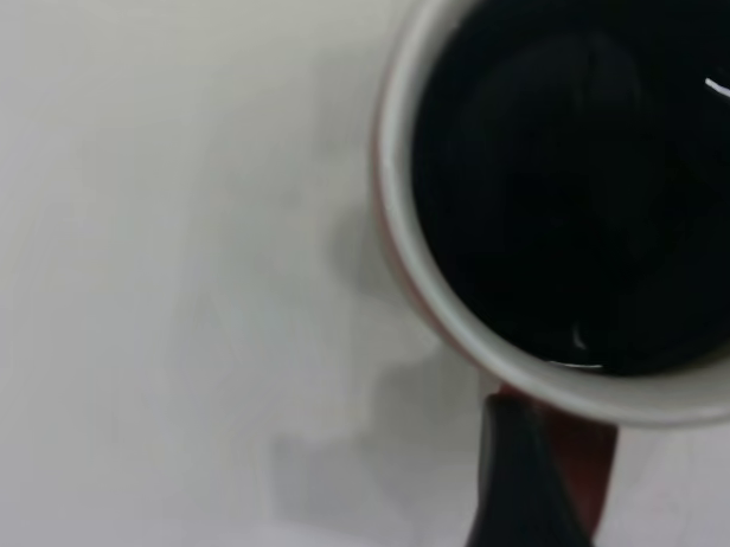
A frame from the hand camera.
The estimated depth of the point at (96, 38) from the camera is 22.6 cm.
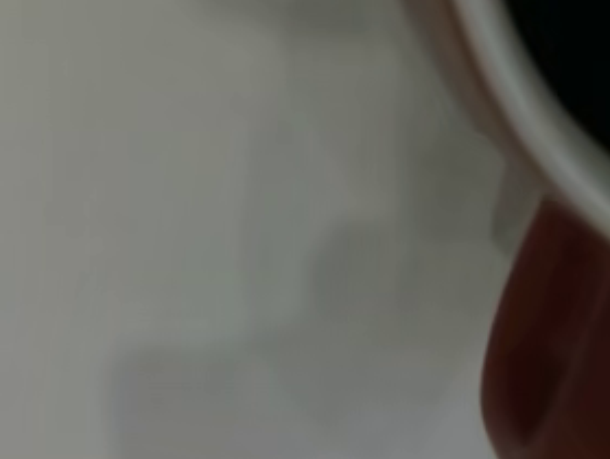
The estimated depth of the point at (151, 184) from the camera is 22.2 cm.
